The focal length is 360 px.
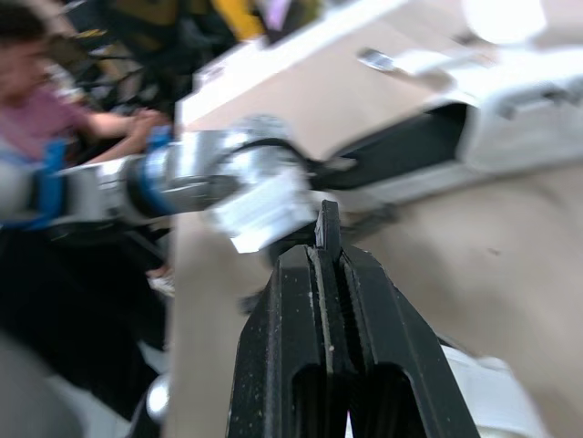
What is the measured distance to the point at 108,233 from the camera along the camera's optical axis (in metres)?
0.327

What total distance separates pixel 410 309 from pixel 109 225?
0.316m

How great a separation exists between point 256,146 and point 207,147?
0.184ft

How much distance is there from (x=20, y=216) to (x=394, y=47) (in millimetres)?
448

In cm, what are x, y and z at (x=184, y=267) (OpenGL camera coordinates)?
(-10.9, -4.7, -36.2)

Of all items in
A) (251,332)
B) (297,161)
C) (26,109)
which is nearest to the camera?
(251,332)

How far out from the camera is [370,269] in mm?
74

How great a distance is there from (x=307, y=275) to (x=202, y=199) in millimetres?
238

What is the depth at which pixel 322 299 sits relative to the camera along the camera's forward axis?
0.218 ft

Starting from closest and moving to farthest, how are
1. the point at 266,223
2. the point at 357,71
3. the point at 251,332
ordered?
1. the point at 251,332
2. the point at 266,223
3. the point at 357,71

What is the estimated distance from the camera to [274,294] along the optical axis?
0.225ft

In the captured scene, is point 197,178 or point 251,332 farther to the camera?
point 197,178

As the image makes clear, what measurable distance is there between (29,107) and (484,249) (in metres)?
1.105

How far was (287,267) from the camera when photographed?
7.3cm

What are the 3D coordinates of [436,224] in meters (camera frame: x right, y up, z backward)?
(0.112, -0.002, -0.271)

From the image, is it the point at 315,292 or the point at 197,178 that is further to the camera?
the point at 197,178

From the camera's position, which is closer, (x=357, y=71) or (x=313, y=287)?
(x=313, y=287)

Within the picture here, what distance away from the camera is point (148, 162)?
29.6 cm

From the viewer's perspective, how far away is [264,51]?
2.151 feet

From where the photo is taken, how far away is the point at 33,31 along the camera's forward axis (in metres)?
0.856

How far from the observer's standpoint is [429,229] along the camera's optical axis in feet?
0.890

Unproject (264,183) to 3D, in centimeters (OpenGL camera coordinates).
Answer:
(-1.4, 1.9, -17.9)

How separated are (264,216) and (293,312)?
0.115 meters
